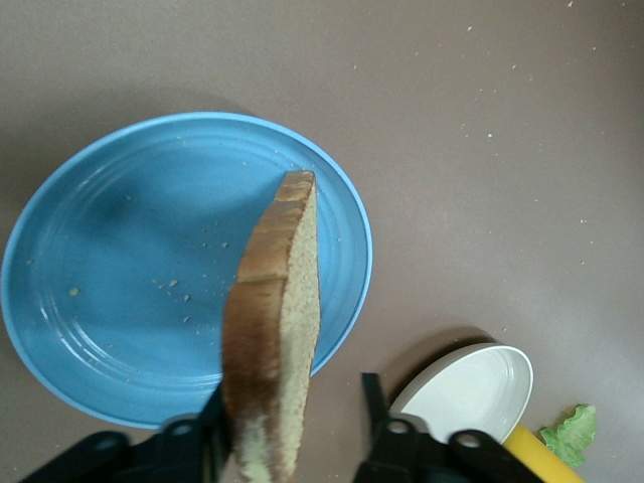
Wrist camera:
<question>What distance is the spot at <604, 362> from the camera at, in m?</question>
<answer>0.561 metres</answer>
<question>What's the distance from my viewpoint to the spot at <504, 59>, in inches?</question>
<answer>10.9 inches</answer>
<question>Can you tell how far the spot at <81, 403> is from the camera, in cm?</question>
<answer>21.8 centimetres</answer>
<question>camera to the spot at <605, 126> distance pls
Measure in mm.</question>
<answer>351 millimetres</answer>
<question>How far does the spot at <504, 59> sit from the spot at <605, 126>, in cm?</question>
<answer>14.9 centimetres</answer>
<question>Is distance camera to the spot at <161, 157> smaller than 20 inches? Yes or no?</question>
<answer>yes</answer>
